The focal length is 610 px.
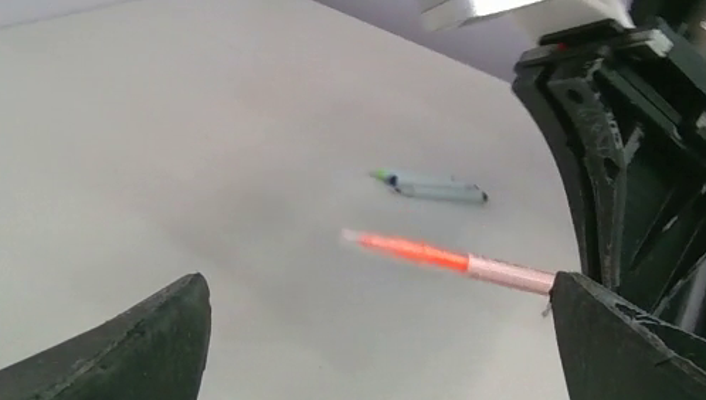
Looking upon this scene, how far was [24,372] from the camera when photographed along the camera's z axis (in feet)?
0.294

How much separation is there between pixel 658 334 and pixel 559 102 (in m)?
0.169

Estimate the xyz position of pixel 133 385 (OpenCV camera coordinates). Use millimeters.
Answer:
(-37, 31, 104)

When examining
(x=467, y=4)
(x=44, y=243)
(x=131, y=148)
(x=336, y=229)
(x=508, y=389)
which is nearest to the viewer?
(x=467, y=4)

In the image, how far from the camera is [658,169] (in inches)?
9.61

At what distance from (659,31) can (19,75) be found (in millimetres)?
597

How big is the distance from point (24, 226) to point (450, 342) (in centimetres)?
31.5

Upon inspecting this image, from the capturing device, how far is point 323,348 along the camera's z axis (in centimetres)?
40.0

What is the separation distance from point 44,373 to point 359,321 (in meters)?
0.345

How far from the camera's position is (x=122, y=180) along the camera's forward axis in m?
0.509

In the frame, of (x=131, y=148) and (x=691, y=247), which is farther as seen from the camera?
(x=131, y=148)

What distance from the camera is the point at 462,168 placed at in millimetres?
608

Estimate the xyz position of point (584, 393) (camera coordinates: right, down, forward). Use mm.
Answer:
(48, 40, 123)

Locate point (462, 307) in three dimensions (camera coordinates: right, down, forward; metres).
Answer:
(0.083, 0.080, 0.450)

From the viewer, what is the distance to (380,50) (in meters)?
0.814

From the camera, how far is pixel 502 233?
531mm

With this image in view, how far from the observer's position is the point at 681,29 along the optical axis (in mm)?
240

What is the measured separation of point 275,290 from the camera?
1.432 feet

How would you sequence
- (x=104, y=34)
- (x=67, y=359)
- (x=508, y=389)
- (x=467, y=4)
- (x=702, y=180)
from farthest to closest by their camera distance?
(x=104, y=34) → (x=508, y=389) → (x=702, y=180) → (x=467, y=4) → (x=67, y=359)

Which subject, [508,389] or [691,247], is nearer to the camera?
[691,247]

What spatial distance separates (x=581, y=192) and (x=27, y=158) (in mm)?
447

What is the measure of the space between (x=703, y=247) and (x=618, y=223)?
1.75 inches

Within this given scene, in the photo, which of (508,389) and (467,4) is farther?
(508,389)
